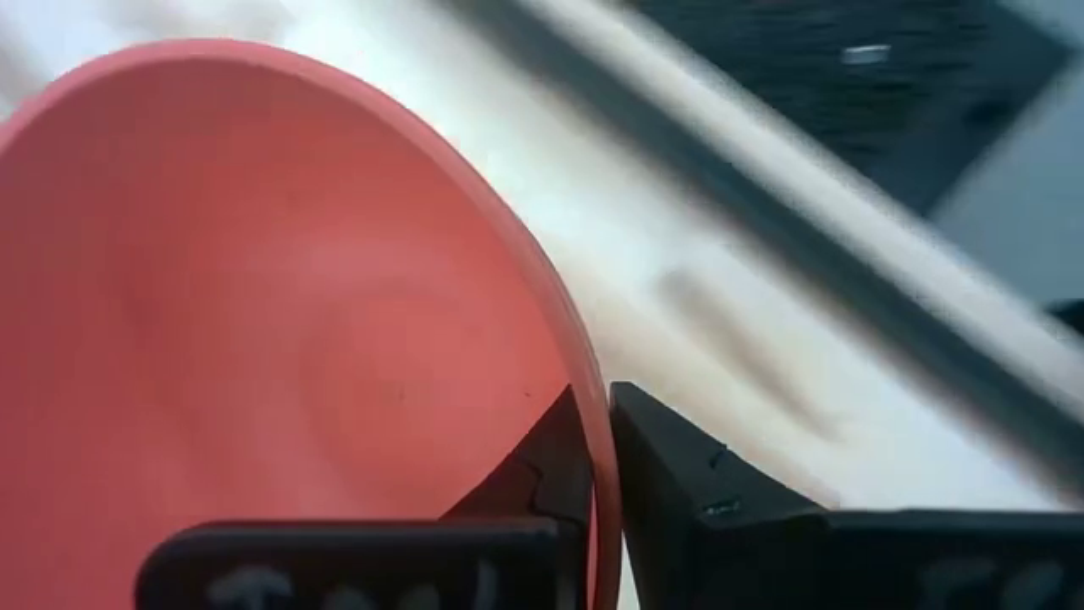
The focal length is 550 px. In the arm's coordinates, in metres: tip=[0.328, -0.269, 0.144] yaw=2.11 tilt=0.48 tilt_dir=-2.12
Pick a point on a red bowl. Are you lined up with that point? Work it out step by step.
Red bowl: pixel (292, 329)
Where the gripper would land: (643, 366)
Gap right in the picture ≈ -0.077 m
Gap up in the picture ≈ 0.015 m
Picture right, in the arm's axes = (cos(yaw), sin(yaw)) = (cos(2.11), sin(2.11)) = (-0.513, 0.858)
Picture up, in the arm's axes = (-sin(yaw), cos(yaw)) = (-0.858, -0.513)
Move = gap right × picture right + gap up × picture up = -0.077 × (-0.513, 0.858) + 0.015 × (-0.858, -0.513) = (0.027, -0.074) m
New position = tip + move = (0.328, -0.269) + (0.027, -0.074) = (0.355, -0.343) m
Distance to move = √(0.027² + (-0.074)²) = 0.079 m
Lined up (within 0.02 m)? 0.079 ≥ 0.02, so no
